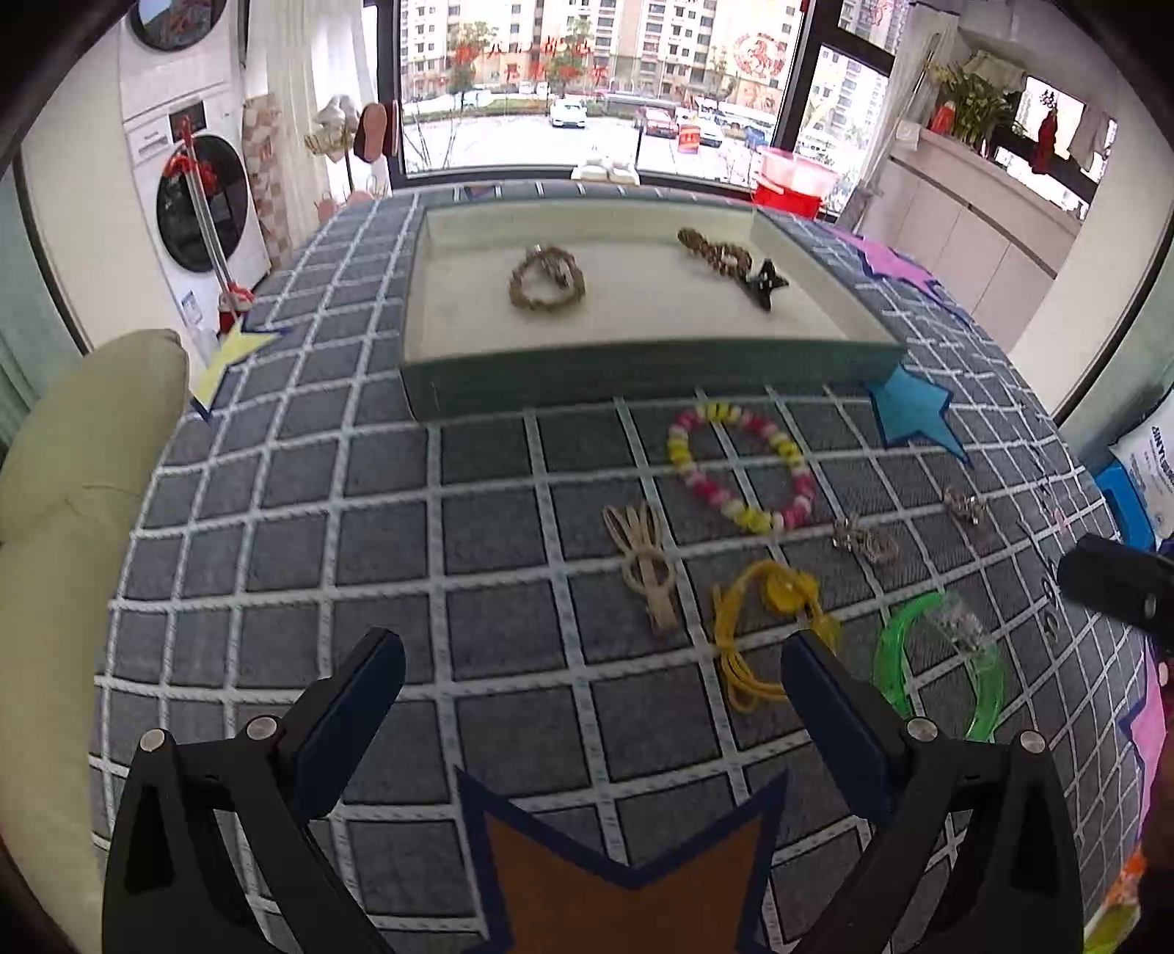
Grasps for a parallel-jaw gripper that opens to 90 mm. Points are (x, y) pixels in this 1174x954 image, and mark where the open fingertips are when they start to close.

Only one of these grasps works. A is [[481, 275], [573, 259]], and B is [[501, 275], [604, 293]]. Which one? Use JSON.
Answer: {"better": "B", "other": "slips"}

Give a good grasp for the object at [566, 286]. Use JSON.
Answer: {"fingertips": [[491, 286], [597, 283]]}

